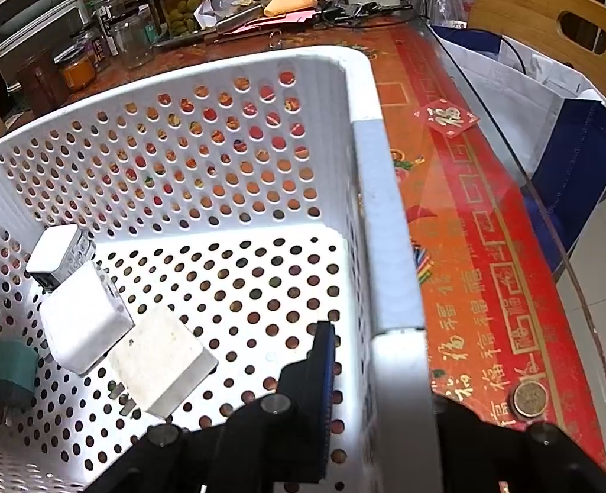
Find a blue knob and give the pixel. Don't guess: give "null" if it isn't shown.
null
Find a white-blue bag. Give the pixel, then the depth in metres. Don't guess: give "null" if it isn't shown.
(536, 98), 0.354 m
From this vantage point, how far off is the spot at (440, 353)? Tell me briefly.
Approximately 0.186 m.
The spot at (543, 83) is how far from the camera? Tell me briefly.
0.432 m, roughly.
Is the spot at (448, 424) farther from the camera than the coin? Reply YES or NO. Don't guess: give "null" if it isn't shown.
NO.
